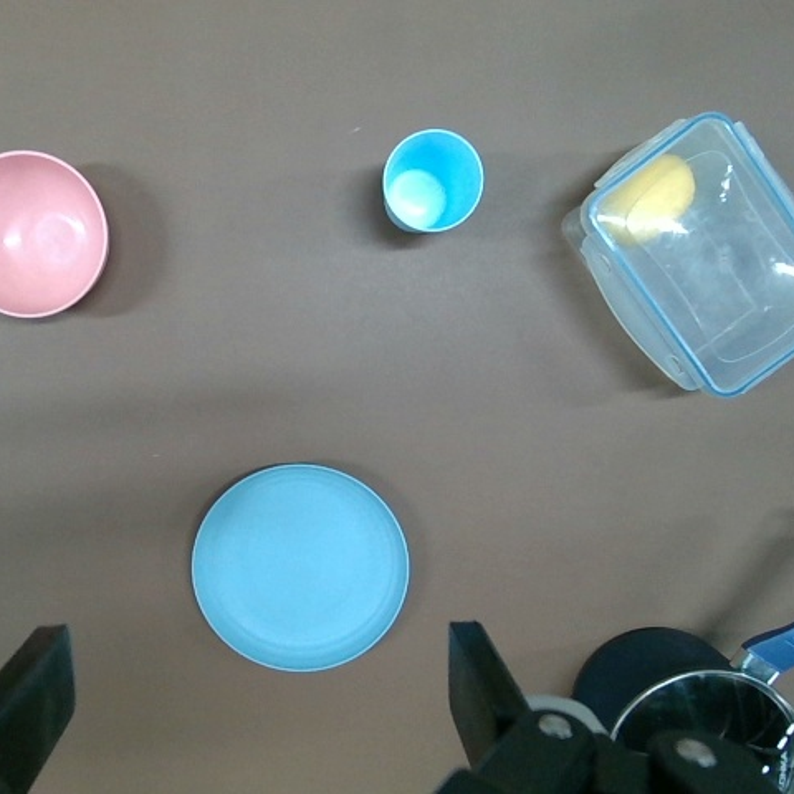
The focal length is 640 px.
In camera coordinates, the blue plate has a depth of 60.6 centimeters.
The real-world width of the blue plate is close to 20.2 centimeters.
